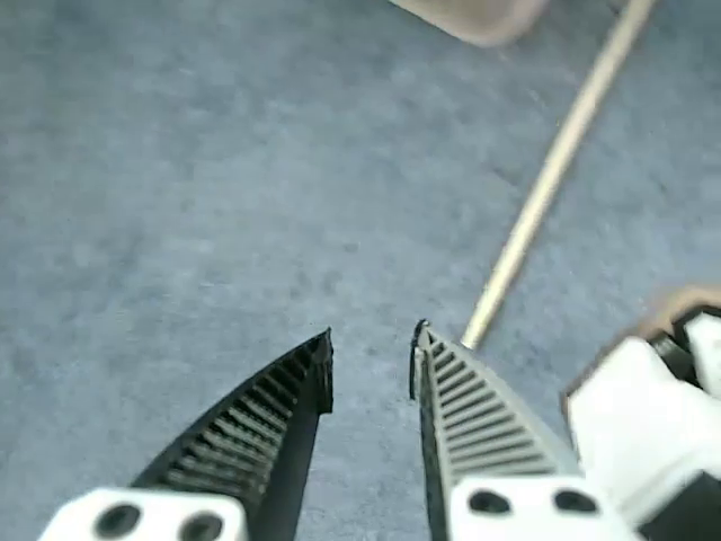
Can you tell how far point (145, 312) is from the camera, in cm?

Estimated at 28.2 cm.

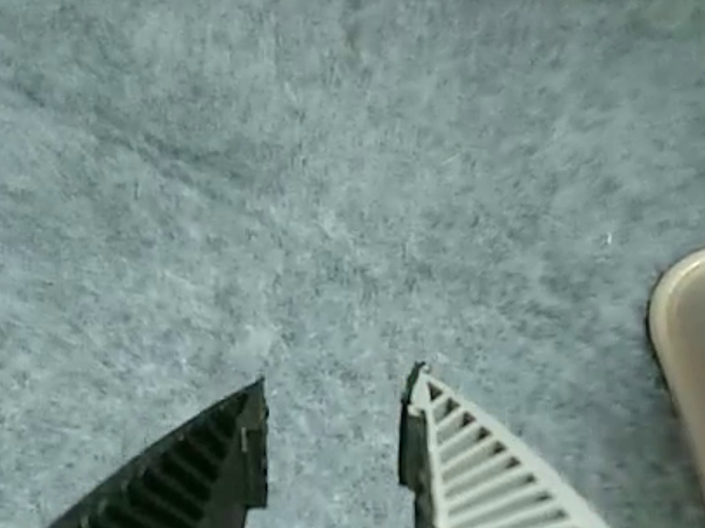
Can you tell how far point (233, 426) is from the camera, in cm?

Estimated at 12.3 cm.

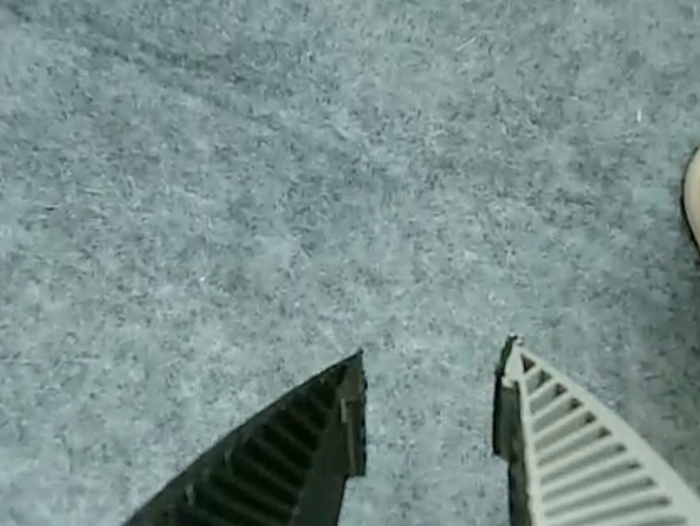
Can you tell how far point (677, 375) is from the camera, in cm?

Estimated at 16.9 cm.

